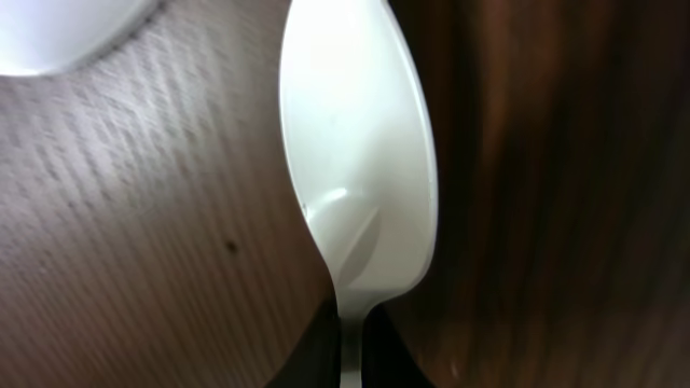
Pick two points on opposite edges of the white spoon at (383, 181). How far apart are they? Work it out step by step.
Physical size ≈ 3.2 cm
Edge pixels: (299, 199), (436, 170)
Size in the image = √((436 − 299)² + (199 − 170)²) = 140 px
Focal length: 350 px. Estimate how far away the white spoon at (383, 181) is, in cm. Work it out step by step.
Depth = focal length × physical size / size in the image = 350 × 3.2 / 140 = 8.0 cm
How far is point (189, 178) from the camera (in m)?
0.08
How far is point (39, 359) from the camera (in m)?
0.11
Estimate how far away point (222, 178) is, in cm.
8.3
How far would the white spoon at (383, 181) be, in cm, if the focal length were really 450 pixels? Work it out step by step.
Depth = focal length × physical size / size in the image = 450 × 3.2 / 140 = 10.3 cm
